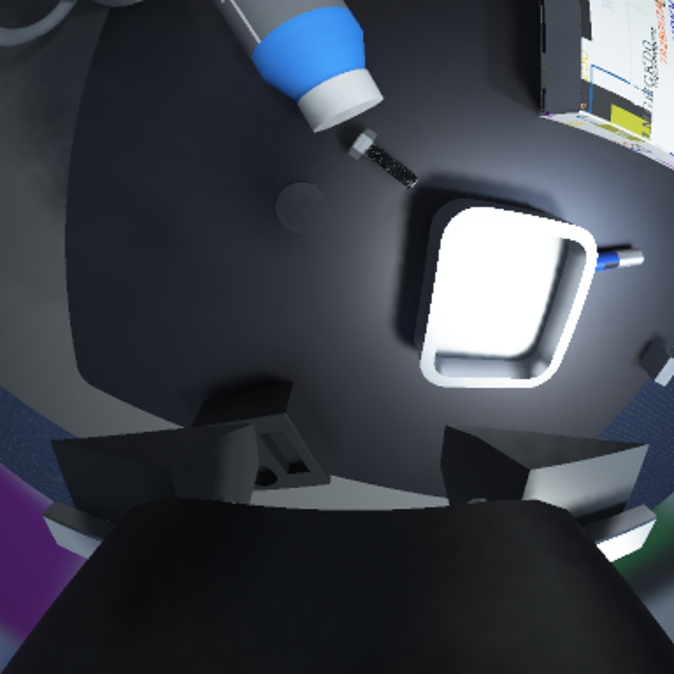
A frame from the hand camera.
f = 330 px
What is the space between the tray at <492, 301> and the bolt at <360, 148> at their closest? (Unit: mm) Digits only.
18
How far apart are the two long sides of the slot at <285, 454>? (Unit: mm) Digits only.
17
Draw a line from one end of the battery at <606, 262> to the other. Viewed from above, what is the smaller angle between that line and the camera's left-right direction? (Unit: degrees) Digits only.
14
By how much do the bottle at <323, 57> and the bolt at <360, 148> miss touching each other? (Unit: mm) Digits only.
7
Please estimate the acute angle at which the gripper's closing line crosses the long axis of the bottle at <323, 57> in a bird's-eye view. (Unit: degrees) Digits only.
62
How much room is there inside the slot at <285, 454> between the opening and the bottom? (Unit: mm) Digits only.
9
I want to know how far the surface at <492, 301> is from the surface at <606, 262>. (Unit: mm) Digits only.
74
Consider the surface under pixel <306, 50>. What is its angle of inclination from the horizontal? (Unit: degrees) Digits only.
24
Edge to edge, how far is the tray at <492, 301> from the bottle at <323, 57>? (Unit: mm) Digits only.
55
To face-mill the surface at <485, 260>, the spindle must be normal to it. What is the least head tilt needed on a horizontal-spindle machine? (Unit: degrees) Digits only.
90
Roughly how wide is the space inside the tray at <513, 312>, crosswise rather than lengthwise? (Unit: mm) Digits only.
70
